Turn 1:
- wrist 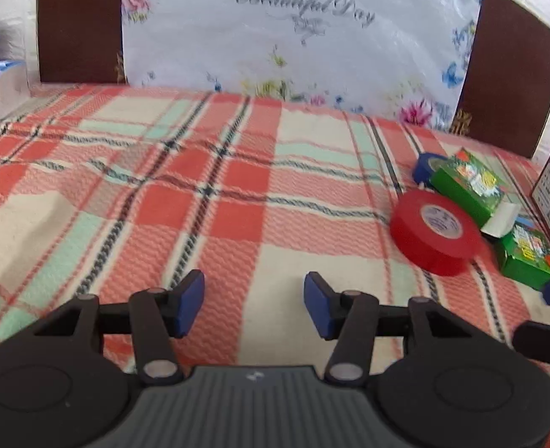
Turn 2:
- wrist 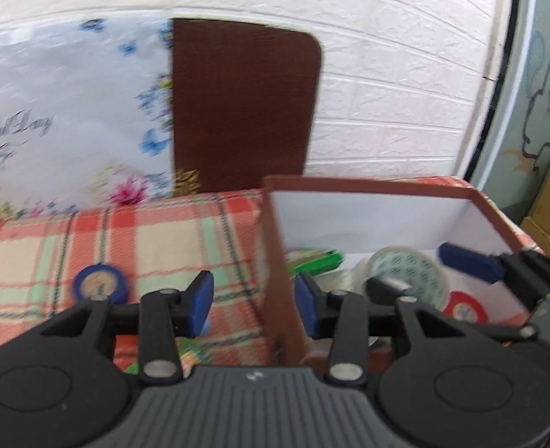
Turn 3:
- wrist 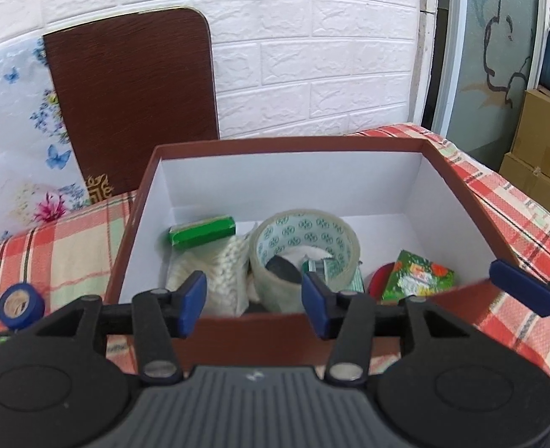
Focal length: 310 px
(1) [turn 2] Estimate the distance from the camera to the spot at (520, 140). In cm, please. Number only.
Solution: 76.1
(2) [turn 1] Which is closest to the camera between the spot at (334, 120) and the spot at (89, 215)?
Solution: spot at (89, 215)
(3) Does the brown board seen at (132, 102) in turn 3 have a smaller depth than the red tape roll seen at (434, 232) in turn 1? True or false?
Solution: false
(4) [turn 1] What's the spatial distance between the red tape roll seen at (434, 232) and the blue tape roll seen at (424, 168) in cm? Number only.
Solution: 8.8
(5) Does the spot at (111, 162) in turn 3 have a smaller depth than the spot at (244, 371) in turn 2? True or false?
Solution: false
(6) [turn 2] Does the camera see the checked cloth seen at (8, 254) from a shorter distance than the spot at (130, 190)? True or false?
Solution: true
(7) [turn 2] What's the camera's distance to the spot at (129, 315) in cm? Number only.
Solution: 8.6
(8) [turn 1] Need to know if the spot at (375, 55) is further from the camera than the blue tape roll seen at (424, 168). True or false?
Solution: true
